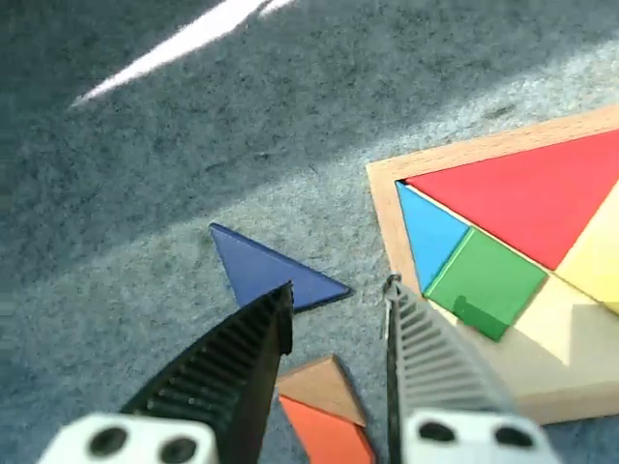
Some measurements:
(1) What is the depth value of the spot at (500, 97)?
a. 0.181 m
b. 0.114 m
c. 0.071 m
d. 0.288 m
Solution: a
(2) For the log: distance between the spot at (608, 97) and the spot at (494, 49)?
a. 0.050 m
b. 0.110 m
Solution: a
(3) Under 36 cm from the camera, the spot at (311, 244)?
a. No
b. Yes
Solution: b
